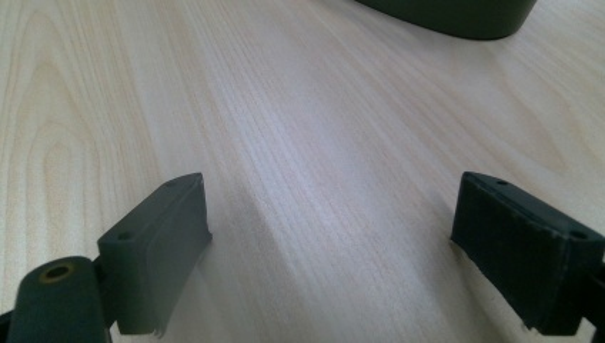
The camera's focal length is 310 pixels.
Could you check which is nearer to the camera, the spot at pixel 403,19 or the spot at pixel 109,190? Answer in JSON.
=> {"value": "spot at pixel 109,190"}
Find the distance between the spot at pixel 528,132 and the spot at pixel 26,157. (in centimeters) Answer in JSON.
=> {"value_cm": 19.5}
Give me the range from the camera to the spot at pixel 545,179. (in centimeters) Answer in JSON.
=> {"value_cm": 11.3}
Tell me how far into the scene the spot at pixel 498,147 sits, measured from the camera. (in centimeters) Answer in JSON.
=> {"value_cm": 11.9}
Estimate depth: the spot at pixel 602,187. (in centimeters) Answer in JSON.
=> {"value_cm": 11.1}
